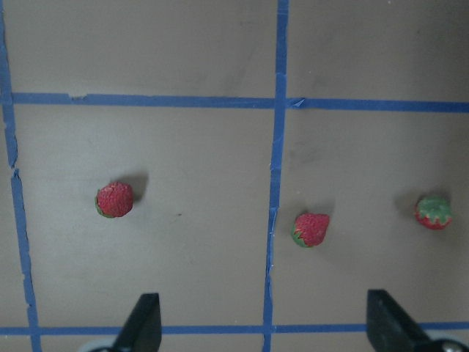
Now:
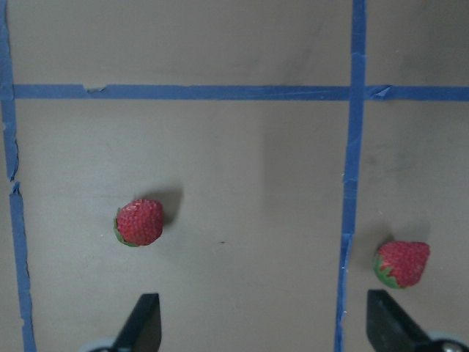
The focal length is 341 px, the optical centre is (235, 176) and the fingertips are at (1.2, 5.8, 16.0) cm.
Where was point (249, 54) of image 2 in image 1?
[198, 72]
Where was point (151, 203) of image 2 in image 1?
[123, 186]
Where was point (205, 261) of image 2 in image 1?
[166, 228]
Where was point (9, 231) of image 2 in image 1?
[11, 207]
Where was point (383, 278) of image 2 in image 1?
[296, 240]
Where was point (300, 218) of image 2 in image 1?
[238, 196]
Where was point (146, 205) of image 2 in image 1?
[119, 187]
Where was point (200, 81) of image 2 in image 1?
[160, 92]
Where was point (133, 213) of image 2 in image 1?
[110, 193]
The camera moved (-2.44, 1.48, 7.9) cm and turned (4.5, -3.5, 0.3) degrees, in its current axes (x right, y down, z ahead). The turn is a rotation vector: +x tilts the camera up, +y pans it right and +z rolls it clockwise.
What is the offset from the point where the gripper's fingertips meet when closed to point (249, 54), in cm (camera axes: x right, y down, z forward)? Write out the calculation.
Match in image 1: (198, 72)
Lens distortion: small
With the camera's turn undone = (198, 72) rotated by (-4.5, 3.5, -0.3) degrees = (219, 101)
Disparity in y = 101 - 54 = 47 px
Pixels from centre = 101 - 176 = -75 px
Depth = (focal length * move down - pixels from centre * move ahead) / disparity = (341 * 1.48 - (-75) * 7.9) / 47 = (504.68 - (-592.5)) / 47 = 1097.18 / 47 = 23.3 cm
Right of the camera = (x - centre x) * depth / focal length = (249 - 235) * 23.3 / 341 = 1.0 cm
Down from the camera = (y - centre y) * depth / focal length = (54 - 176) * 23.3 / 341 = -8.3 cm
Offset = (right, down, depth) - fingertips = (1.0, -8.3, 23.3) - (1.2, 5.8, 16.0) = (-0.2, -14.1, 7.3) cm
Between the fingers? no
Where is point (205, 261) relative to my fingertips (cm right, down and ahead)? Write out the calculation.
Match in image 1: (166, 228)
Lens distortion: small
With the camera's turn undone = (166, 228) rotated by (-4.5, 3.5, -0.3) degrees = (187, 255)
Disparity in x = 187 - 205 = -18 px
Pixels from centre = 187 - 235 = -48 px
Depth = (focal length * move right - pixels from centre * move ahead) / disparity = (341 * (-2.44) - (-48) * 7.9) / (-18) = (-832.04 - (-379.2)) / (-18) = -452.84 / (-18) = 25.2 cm
Right of the camera = (x - centre x) * depth / focal length = (205 - 235) * 25.2 / 341 = -2.2 cm
Down from the camera = (y - centre y) * depth / focal length = (261 - 176) * 25.2 / 341 = 6.3 cm
Offset = (right, down, depth) - fingertips = (-2.2, 6.3, 25.2) - (1.2, 5.8, 16.0) = (-3.4, 0.5, 9.2) cm
Between the fingers? no
